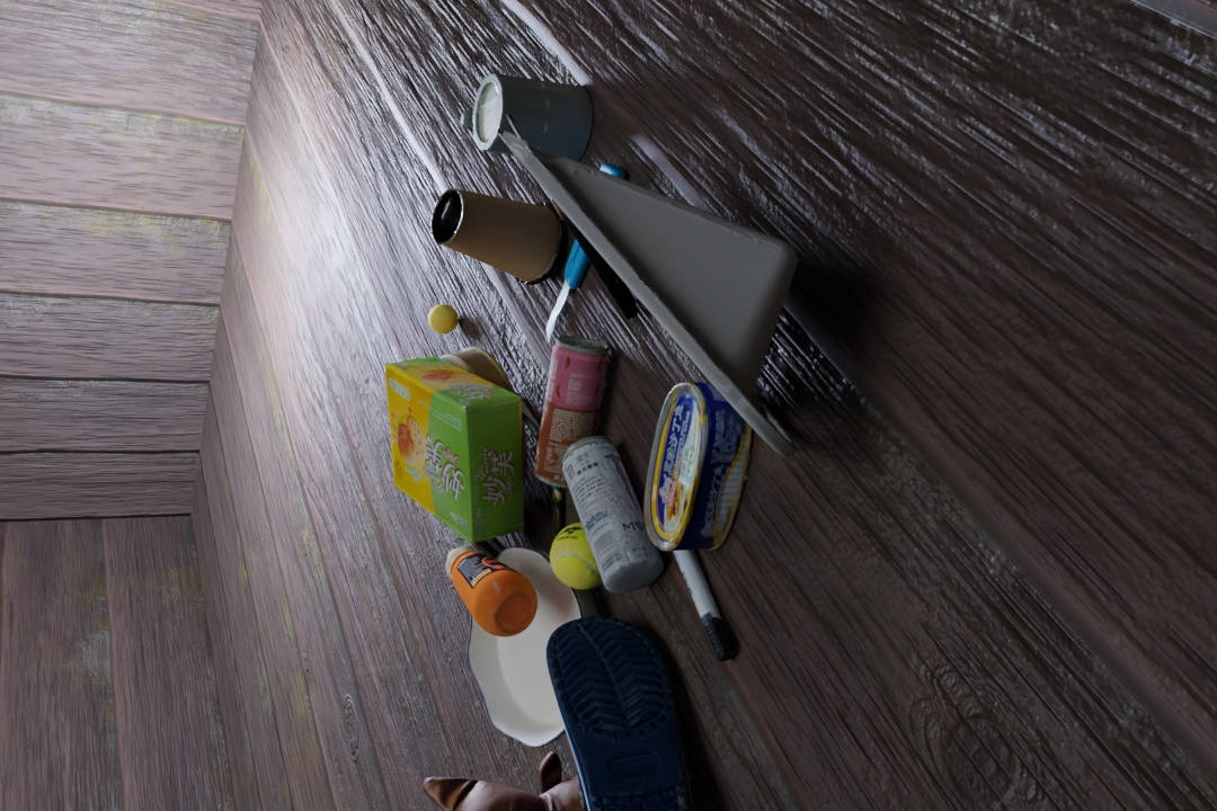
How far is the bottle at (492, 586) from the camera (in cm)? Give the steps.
Edge pixels: (462, 546), (518, 635)
Physical size ≈ 11.0 cm
Apparent size = sqrt((518 - 462)^2 + (635 - 546)^2) = 105 px
Focal length ≈ 1030 px
Depth = focal length * physical size / apparent size = 1030 * 11.0 / 105 = 107.9 cm
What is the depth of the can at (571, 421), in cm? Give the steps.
Edge pixels: (584, 339), (557, 487)
Physical size ≈ 15.3 cm
Apparent size = sqrt((584 - 557)^2 + (487 - 339)^2) = 150 px
Depth = focal length * physical size / apparent size = 1030 * 15.3 / 150 = 105.1 cm
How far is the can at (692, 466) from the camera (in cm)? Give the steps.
Edge pixels: (708, 383), (679, 550)
Physical size ≈ 14.1 cm
Apparent size = sqrt((708 - 679)^2 + (550 - 383)^2) = 169 px
Depth = focal length * physical size / apparent size = 1030 * 14.1 / 169 = 85.9 cm
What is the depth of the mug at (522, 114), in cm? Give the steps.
Edge pixels: (465, 120), (592, 132)
Physical size ≈ 13.6 cm
Apparent size = sqrt((592 - 465)^2 + (132 - 120)^2) = 128 px
Depth = focal length * physical size / apparent size = 1030 * 13.6 / 128 = 109.4 cm
